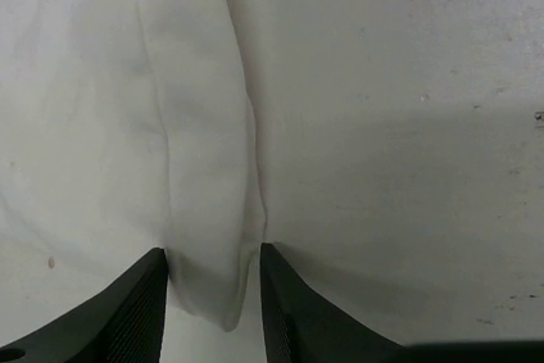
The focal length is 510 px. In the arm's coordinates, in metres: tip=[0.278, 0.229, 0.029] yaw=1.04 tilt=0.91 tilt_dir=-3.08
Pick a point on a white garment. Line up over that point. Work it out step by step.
White garment: at (28, 62)
Spot straight below the gripper: (215, 256)
Error right in the image ≈ -0.097 m
Error up in the image ≈ 0.064 m
Image right, in the arm's axes = (cos(yaw), sin(yaw)) = (cos(1.04), sin(1.04)) = (0.506, 0.862)
Image up, in the arm's axes = (-sin(yaw), cos(yaw)) = (-0.862, 0.506)
Move = error right × image right + error up × image up = -0.097 × (0.506, 0.862) + 0.064 × (-0.862, 0.506) = (-0.104, -0.051) m
Goal = tip + move = (0.278, 0.229) + (-0.104, -0.051) = (0.174, 0.178) m
Distance to move = √((-0.104)² + (-0.051)²) = 0.116 m
Already lined up (within 0.02 m)? 0.116 ≥ 0.02, so no
